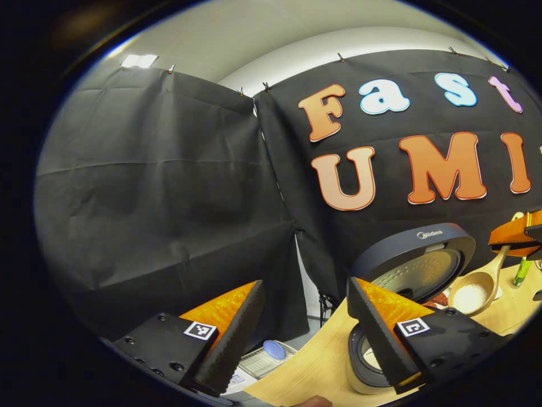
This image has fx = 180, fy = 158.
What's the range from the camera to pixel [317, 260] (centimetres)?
104.4 centimetres
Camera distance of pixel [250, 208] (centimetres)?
86.8 centimetres
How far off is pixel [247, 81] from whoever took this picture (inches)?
49.0 inches
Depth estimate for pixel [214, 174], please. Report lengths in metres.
0.752 metres
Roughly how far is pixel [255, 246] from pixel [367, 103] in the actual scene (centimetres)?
95.1 centimetres
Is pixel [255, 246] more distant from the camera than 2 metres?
No
